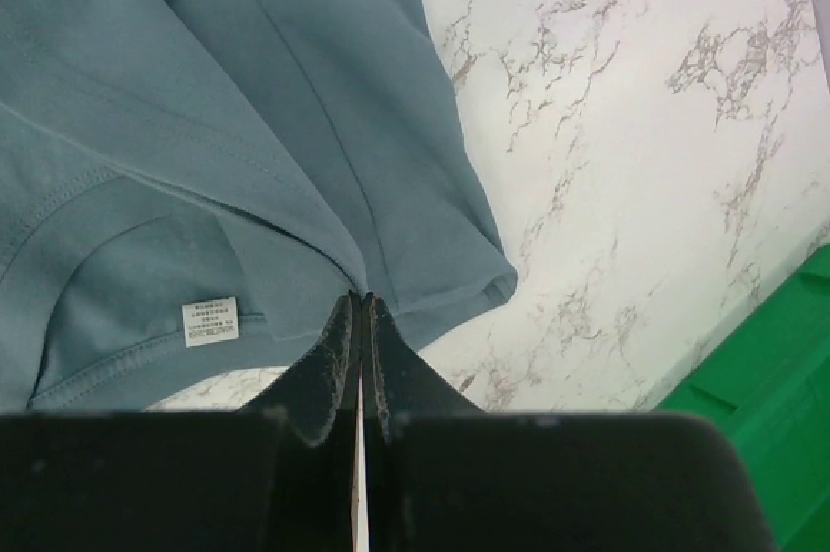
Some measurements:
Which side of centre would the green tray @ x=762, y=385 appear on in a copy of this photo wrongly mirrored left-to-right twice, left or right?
right

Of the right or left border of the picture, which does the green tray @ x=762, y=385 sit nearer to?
right

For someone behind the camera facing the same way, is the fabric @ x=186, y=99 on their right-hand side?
no

